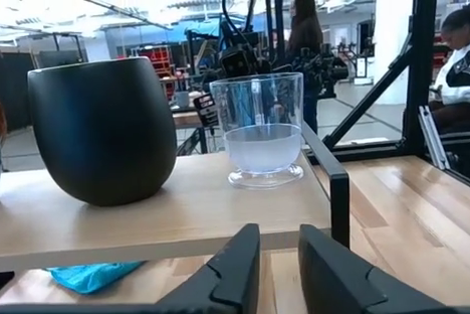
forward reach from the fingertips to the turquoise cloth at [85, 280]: 237 mm.
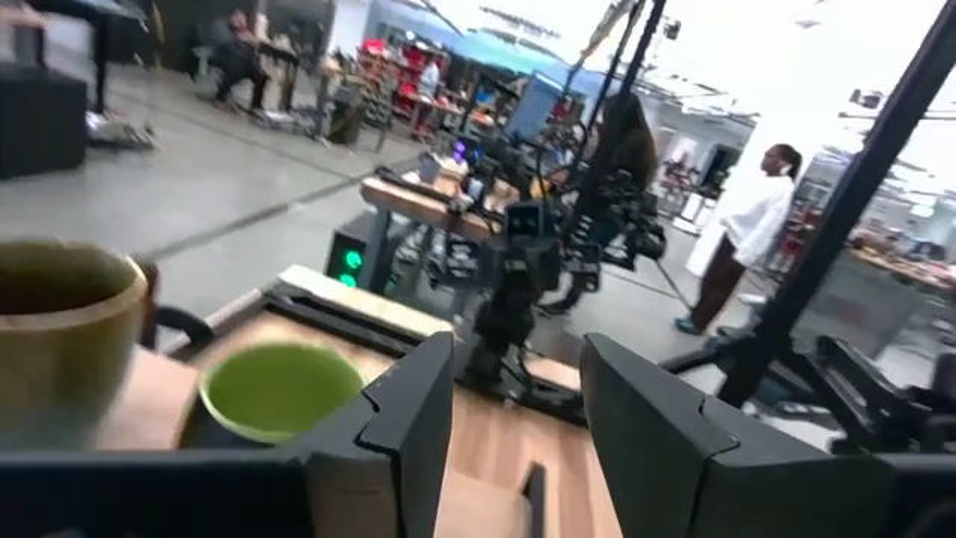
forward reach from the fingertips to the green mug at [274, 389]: 149 mm.
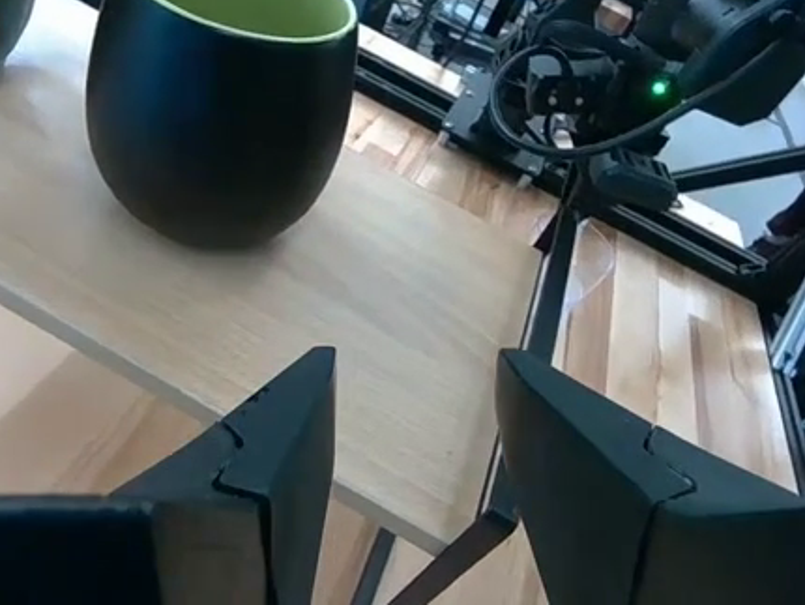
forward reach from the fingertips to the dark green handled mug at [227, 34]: 109 mm.
